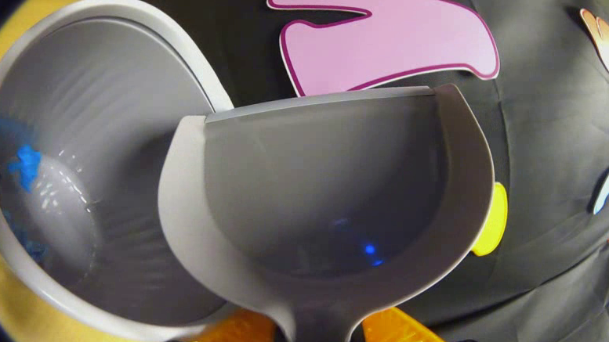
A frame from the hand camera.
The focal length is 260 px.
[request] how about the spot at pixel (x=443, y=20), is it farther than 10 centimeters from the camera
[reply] Yes.
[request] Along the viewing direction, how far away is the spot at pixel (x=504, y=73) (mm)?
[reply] 264 millimeters.
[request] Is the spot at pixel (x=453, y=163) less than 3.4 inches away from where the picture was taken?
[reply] No.
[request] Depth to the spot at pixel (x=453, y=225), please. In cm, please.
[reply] 11.7 centimeters.
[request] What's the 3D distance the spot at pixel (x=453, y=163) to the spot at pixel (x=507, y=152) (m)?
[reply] 0.288 meters.
